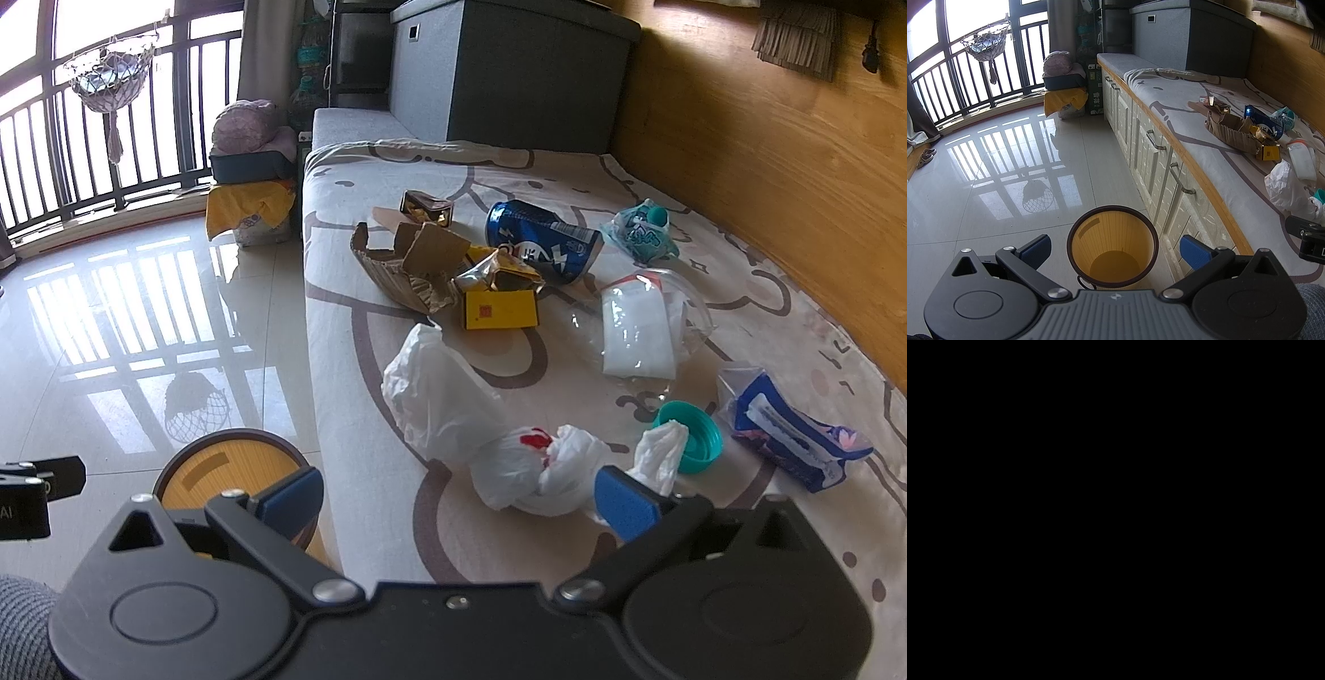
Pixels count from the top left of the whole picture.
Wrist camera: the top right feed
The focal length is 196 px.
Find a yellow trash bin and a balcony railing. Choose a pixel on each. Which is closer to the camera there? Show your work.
Yellow trash bin: pixel (1113, 248), depth ≈ 73.7 cm
Balcony railing: pixel (972, 78), depth ≈ 140.5 cm
Compare the depths: 73.7 < 140.5
Closer to the camera: yellow trash bin
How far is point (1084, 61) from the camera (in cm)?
146.0
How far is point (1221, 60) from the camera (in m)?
0.589
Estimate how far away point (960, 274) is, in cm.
6.5
